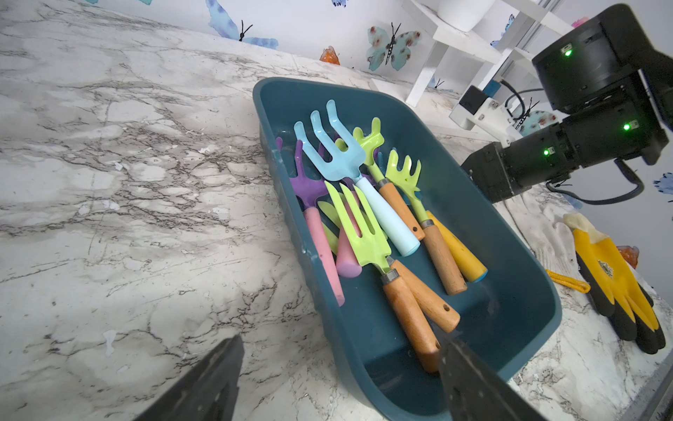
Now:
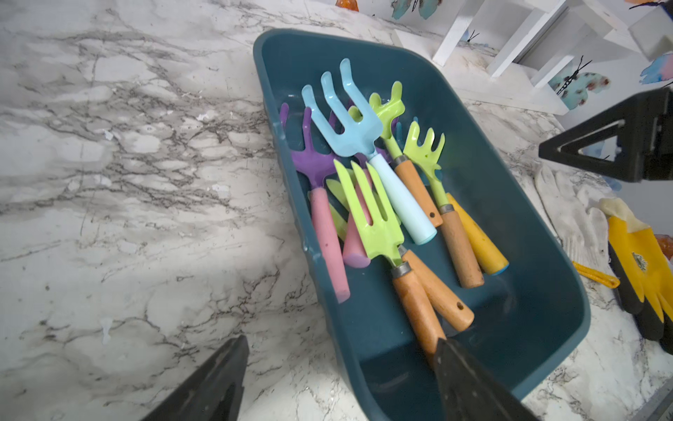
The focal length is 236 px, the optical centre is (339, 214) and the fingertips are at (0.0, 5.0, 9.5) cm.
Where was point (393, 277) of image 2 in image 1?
[383, 284]
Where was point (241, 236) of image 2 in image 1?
[240, 253]
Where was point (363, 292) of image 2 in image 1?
[356, 301]
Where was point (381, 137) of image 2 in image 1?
[365, 164]
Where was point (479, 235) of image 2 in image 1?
[458, 246]
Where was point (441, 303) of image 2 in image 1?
[429, 306]
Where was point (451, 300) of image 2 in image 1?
[438, 303]
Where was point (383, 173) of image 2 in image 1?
[369, 194]
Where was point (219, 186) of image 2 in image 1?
[219, 208]
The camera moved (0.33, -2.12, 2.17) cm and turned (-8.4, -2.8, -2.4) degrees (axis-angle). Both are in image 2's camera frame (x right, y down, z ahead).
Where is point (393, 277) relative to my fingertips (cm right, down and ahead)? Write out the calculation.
Match in image 1: (383, 284)
Lens distortion: small
Corrected for the turn = (383, 284) rotated by (8.4, 2.8, 2.4) degrees = (391, 250)
Parallax in y = 250 - 277 = -27 px
Pixels from centre = 250 - 214 = 36 px
Depth = (focal length * move down - pixels from centre * move ahead) / parallax = (236 * (-2.12) - 36 * 2.17) / (-27) = (-500.32 - 78.12) / (-27) = -578.44 / (-27) = 21.4 cm
Right of the camera ~ 4.8 cm
Down from the camera ~ 5.4 cm
From the fingertips = (right, down, depth) - fingertips = (4.8, 5.4, 21.4) - (0.0, 5.0, 9.5) = (4.8, 0.4, 11.9) cm
Would closing now pinch that exact spot? no
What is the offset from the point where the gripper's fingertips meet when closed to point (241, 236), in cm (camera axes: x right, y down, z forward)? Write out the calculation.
Match in image 1: (240, 253)
Lens distortion: small, but non-square pixels can throw off triangulation
Estimated depth ~ 20.8 cm
Right of the camera = (x - centre x) * depth / focal length = (241 - 339) * 20.8 / 236 = -8.6 cm
Down from the camera = (y - centre y) * depth / focal length = (236 - 214) * 20.8 / 236 = 1.9 cm
From the fingertips = (right, down, depth) - fingertips = (-8.6, 1.9, 20.8) - (0.0, 5.0, 9.5) = (-8.6, -3.1, 11.3) cm
Would closing now pinch that exact spot? no
